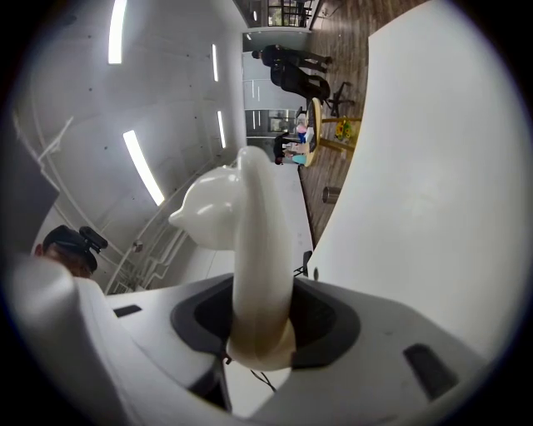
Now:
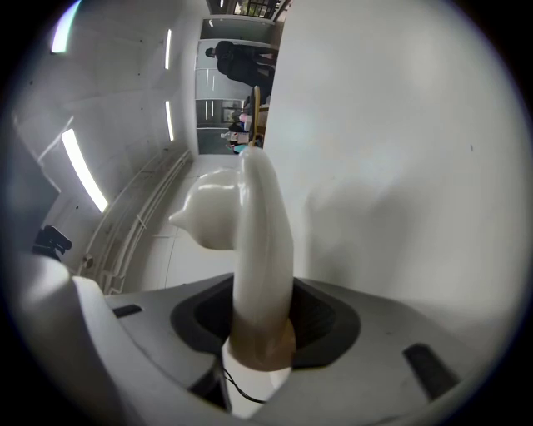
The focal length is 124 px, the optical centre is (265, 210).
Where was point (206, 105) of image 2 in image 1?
[254, 115]
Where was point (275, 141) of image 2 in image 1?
[372, 163]
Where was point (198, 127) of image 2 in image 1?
[248, 136]
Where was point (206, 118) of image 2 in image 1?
[254, 127]
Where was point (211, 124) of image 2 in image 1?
[259, 133]
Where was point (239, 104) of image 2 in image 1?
[284, 113]
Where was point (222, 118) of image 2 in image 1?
[269, 127]
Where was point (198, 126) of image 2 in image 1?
[248, 135]
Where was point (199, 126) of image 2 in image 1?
[248, 135]
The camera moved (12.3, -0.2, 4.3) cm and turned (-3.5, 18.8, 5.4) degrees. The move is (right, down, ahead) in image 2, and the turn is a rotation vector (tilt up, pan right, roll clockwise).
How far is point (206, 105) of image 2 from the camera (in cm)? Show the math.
Match in image 1: (254, 115)
Lens distortion: too large to triangulate
Estimated depth ≈ 344.1 cm
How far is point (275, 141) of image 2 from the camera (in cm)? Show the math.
Match in image 1: (372, 163)
Lens distortion: too large to triangulate
Estimated depth ≈ 22.3 cm
